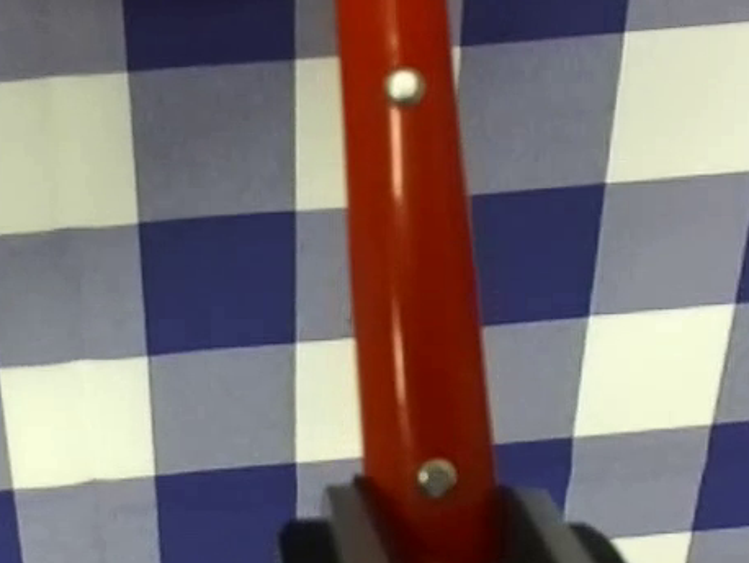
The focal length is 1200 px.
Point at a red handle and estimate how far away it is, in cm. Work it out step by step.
Pixel: (411, 234)
Opposite edges: (351, 263), (472, 255)
Apparent span = √((472 − 351)² + (263 − 255)²) = 121 px
True span ≈ 1.6 cm
Depth = focal length × true span ÷ apparent span = 1200 × 1.6 ÷ 121 = 15.9 cm
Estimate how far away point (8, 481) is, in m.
0.36
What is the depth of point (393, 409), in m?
0.16
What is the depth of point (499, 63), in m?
0.32
